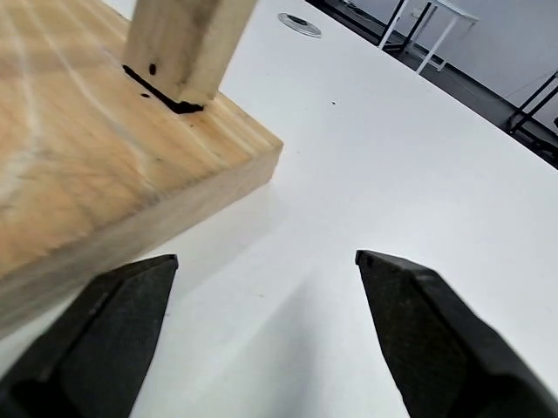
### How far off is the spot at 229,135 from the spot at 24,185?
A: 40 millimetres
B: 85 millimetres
B

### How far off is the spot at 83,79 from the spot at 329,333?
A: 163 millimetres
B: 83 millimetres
A

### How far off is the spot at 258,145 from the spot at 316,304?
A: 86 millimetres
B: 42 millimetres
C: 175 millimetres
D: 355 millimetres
A

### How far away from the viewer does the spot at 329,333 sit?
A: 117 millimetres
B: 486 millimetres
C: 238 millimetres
A

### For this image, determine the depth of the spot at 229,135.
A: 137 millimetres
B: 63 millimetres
A

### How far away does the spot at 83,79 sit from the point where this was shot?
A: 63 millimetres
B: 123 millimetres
B

